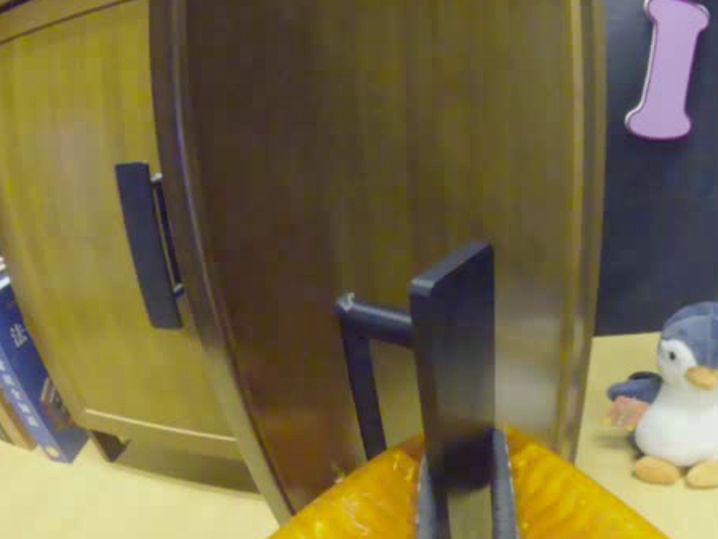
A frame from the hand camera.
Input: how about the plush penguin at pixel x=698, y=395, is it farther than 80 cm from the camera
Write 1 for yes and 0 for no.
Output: 0
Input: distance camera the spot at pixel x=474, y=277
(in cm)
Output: 11.8 cm
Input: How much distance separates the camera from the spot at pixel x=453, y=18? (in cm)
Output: 16.8 cm
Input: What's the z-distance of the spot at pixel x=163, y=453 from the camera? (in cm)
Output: 61.0 cm
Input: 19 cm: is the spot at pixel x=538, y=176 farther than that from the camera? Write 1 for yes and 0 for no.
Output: 1
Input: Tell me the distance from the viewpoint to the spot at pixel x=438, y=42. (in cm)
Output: 16.5 cm
